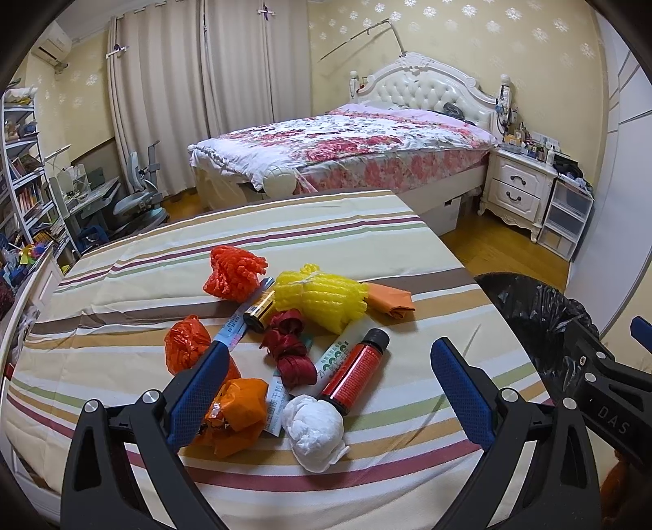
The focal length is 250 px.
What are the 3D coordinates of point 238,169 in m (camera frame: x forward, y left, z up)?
(0.774, 0.315, 0.361)

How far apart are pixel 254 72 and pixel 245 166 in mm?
2523

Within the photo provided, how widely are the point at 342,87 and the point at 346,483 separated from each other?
140.41 inches

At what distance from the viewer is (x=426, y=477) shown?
113 millimetres

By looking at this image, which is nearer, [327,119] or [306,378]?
[306,378]

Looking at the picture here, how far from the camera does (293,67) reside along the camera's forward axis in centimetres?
235.4

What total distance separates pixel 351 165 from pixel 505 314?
652 millimetres

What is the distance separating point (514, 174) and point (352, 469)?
1910 mm

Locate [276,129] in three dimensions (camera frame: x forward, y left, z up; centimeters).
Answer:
(139.7, 34.2, 92.8)

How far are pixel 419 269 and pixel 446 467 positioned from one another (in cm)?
20.6

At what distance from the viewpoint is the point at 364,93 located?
2343 millimetres

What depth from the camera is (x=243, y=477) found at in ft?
0.393

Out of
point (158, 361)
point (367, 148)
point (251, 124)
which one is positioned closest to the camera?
point (158, 361)

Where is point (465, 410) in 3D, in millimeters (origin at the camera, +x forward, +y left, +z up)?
(71, -49, -50)

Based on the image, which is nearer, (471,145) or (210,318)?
(210,318)

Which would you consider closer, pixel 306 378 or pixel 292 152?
pixel 306 378

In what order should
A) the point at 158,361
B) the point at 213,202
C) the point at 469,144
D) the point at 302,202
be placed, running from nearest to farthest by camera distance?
1. the point at 158,361
2. the point at 302,202
3. the point at 469,144
4. the point at 213,202

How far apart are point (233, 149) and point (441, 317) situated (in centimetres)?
107.5

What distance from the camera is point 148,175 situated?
1730 mm

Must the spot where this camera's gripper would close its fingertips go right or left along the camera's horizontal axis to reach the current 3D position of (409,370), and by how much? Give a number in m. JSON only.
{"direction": "right", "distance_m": 0.063}

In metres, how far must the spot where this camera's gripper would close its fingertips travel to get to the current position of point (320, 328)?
0.090

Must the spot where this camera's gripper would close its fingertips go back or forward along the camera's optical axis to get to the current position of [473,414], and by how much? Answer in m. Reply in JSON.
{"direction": "back", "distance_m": 0.065}

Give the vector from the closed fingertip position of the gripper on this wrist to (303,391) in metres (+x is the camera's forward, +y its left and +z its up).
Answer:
(0.029, 0.018, -0.046)

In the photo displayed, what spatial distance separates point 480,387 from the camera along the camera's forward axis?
70mm

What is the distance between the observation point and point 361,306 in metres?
0.202

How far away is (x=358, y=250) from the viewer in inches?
12.03

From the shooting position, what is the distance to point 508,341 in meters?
0.183
